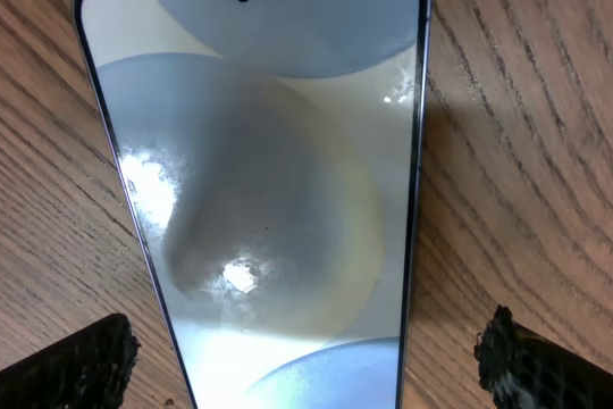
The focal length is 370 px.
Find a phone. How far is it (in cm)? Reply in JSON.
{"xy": [259, 91], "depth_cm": 8.5}
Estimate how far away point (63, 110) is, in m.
0.094
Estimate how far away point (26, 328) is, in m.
0.128
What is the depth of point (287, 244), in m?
0.101
